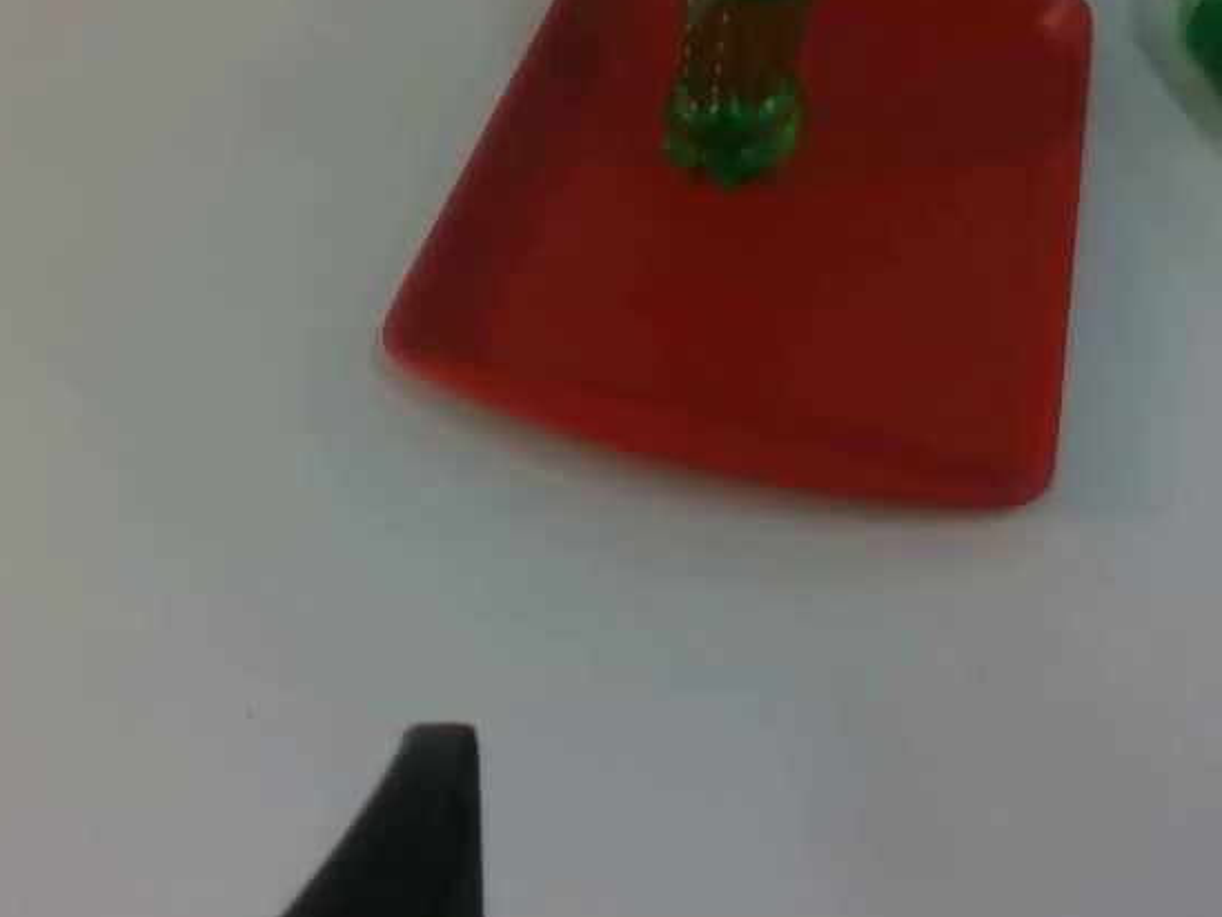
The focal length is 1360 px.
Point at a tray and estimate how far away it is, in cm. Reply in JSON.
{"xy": [866, 326], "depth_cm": 55.2}
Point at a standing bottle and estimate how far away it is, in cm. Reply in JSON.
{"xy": [744, 38], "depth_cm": 55.3}
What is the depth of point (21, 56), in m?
0.672
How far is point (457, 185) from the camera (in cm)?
58.9
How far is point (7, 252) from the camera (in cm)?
58.2
